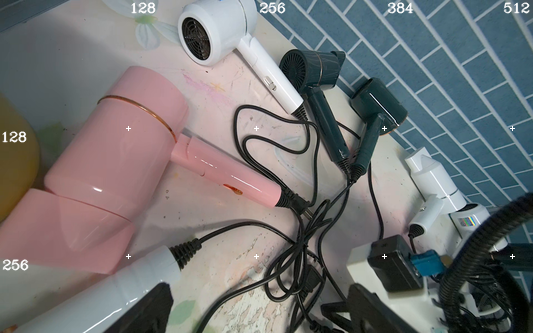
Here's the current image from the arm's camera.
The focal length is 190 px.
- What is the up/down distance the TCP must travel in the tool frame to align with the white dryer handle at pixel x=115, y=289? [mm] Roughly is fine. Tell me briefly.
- Estimate: 41 mm down.
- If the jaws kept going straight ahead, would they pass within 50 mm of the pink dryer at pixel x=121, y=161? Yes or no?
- no
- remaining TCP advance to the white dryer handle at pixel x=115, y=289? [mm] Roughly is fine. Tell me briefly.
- Roughly 26 mm.
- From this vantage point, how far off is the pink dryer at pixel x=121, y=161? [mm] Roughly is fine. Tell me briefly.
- Approximately 143 mm.
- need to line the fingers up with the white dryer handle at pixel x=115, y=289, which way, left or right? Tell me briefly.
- I'm going with left.
